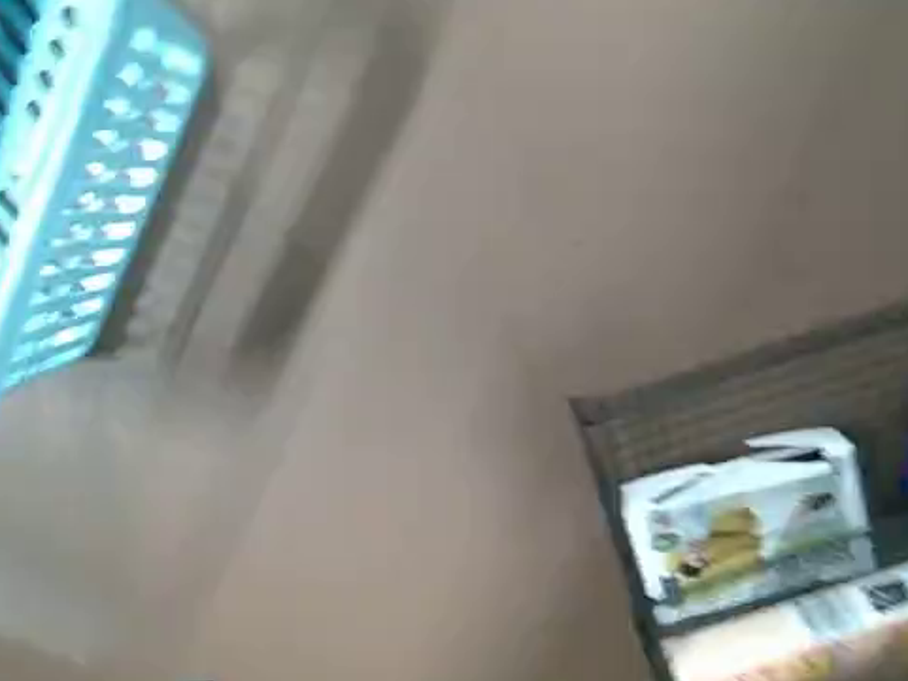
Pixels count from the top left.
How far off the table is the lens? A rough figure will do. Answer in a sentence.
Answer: It's 0.52 metres up.
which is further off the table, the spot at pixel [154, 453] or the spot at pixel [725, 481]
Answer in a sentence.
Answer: The spot at pixel [725, 481] is higher.
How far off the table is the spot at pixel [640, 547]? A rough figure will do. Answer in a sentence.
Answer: It's 0.05 metres up.
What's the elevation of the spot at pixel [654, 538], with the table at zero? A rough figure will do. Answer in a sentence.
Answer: It's 0.05 metres up.
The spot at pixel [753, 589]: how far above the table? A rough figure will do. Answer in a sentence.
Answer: It's 0.06 metres up.
